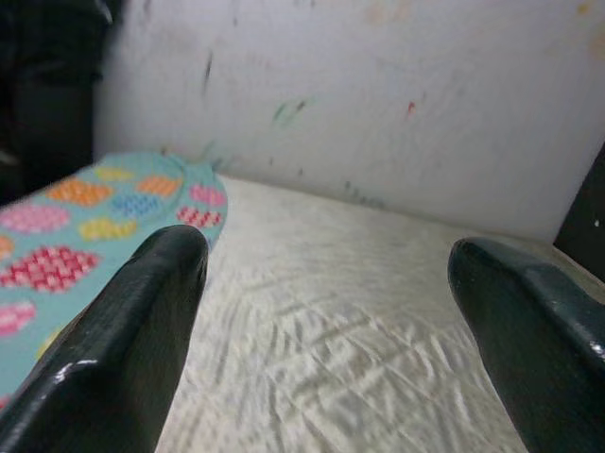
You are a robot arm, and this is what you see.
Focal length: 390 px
**depth of pixel (216, 158)
Report lengths in inches.**
53.1

**Give me the difference in range between pixel (33, 15) and pixel (286, 394), the first being farther. Report lengths in inches.**
14.5

**Ranking pixel (314, 204) and pixel (340, 411) by distance from the camera, which comes out farther?**
pixel (314, 204)

**Tell me the distance from the camera to pixel (339, 390). Report lengths in inches.**
22.0

**What's the camera depth reading for pixel (343, 427), in inches?**
19.7

**Find the distance between pixel (216, 158) and pixel (286, 394). Report lengths in inches.**
38.9

**What's the 3D distance pixel (340, 411) to pixel (339, 390), in inches?**
1.5

